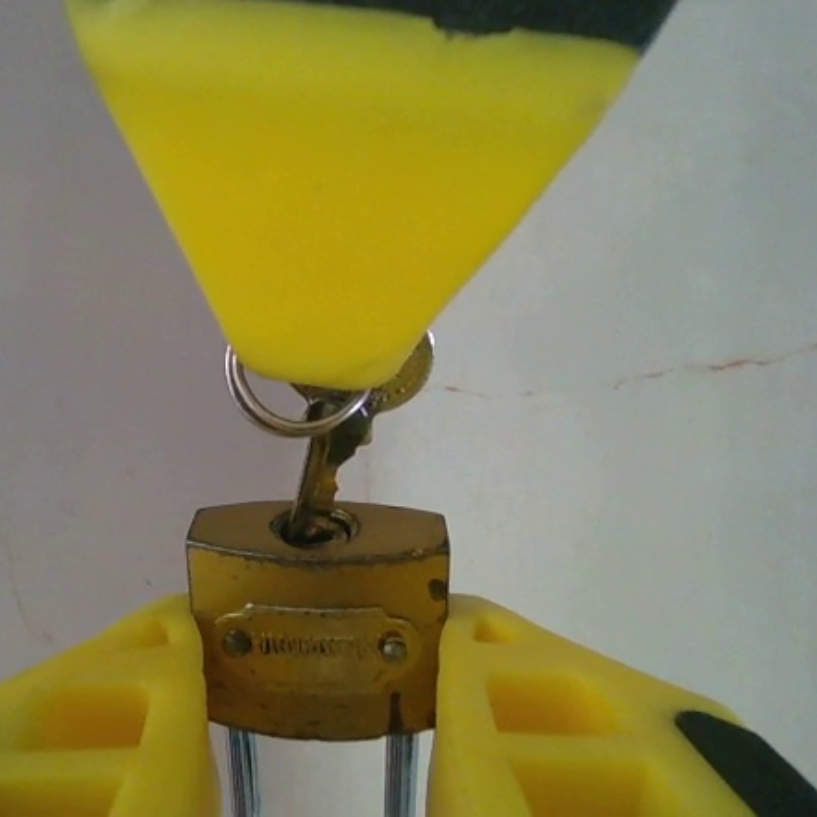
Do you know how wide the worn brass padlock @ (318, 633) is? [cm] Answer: 2.8 cm
